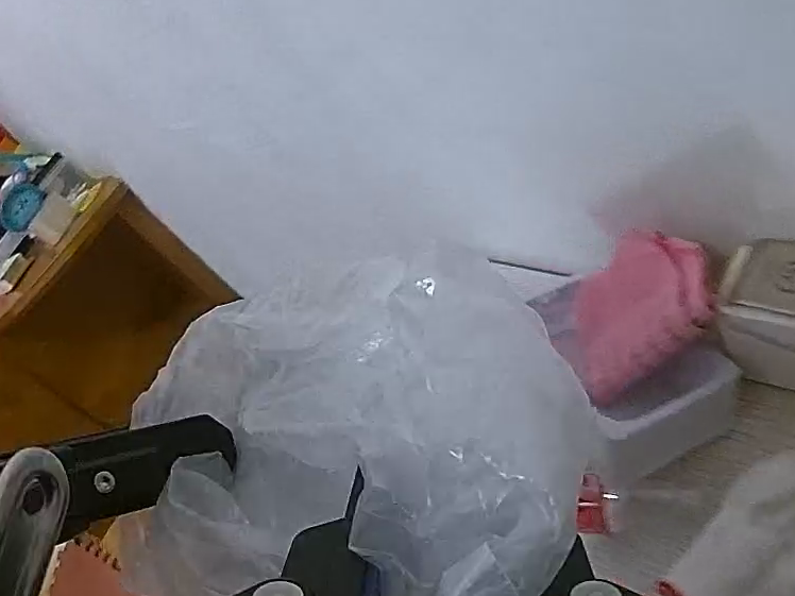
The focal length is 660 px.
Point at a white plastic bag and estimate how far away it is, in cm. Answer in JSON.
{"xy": [495, 423], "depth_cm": 10.3}
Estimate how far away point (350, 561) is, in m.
0.091
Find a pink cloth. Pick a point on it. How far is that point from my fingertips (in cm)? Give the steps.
Where the fingertips would meet: at (446, 484), depth ~ 12.9 cm
Pink cloth: at (649, 303), depth ~ 26.0 cm
Forward = object depth - fingertip depth = 26.0 - 12.9 = 13.1 cm
Right of the fingertips ~ 8.5 cm
Down from the fingertips ~ -3.7 cm
Straight-line distance = sqrt(forward**2 + right**2 + down**2) = sqrt(13.1**2 + 8.5**2 + (-3.7)**2) = 16.0 cm
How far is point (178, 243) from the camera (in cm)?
113.0
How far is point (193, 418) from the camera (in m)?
0.155
